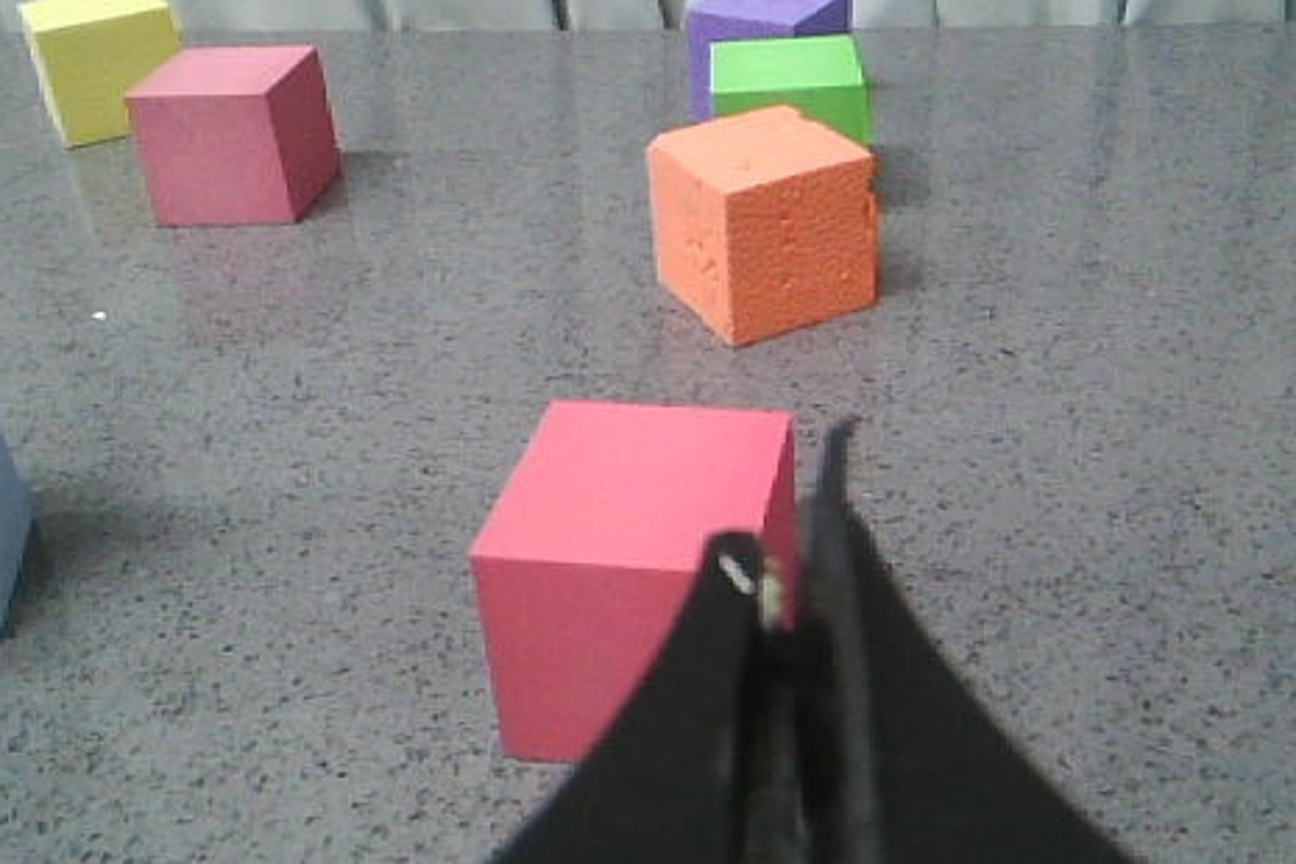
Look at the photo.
<question>With columns numbered from the right edge, is the column shift that would bring the red cube at (235, 140) to the centre positive or negative?</question>
<answer>Negative</answer>
<question>Measuring horizontal pixel position from the image's left edge, is the red cube at (235, 140) farther from that edge than the purple cube at (756, 6)?</question>
<answer>No</answer>
